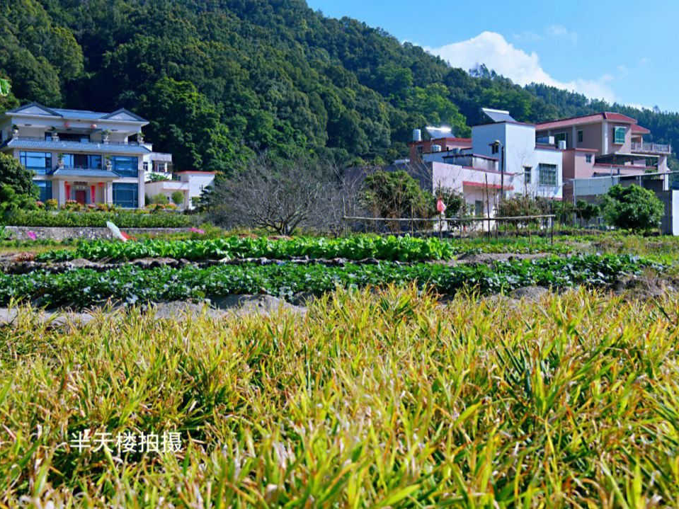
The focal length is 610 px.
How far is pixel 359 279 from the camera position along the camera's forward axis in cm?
965

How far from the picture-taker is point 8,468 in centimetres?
244

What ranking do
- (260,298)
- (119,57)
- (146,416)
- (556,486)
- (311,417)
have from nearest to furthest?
(556,486), (311,417), (146,416), (260,298), (119,57)

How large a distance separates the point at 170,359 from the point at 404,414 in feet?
5.62

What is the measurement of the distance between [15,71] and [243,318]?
227 ft

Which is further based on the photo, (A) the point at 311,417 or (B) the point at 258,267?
(B) the point at 258,267

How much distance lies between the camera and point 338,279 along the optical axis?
931 centimetres

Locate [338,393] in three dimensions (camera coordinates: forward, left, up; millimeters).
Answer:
(2537, 3, -576)

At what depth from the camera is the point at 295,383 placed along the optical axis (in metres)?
3.37

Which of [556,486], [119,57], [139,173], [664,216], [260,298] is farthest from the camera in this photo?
[119,57]

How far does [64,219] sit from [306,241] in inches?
714

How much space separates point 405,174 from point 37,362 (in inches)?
1002

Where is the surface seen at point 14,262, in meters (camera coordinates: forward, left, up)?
(13.49, 7.09, -0.18)

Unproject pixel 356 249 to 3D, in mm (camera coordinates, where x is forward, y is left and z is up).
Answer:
(13957, -387, 113)

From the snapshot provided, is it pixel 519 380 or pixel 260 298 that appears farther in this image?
pixel 260 298

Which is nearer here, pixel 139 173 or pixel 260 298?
pixel 260 298

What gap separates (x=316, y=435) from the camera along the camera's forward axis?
2070mm

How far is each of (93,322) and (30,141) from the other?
158ft

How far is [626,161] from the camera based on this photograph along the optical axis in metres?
55.7

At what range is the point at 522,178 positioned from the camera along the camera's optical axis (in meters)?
43.6

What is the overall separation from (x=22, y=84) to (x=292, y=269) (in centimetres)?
6406

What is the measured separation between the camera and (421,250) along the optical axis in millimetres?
13579

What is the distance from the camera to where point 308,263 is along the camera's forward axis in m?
12.5
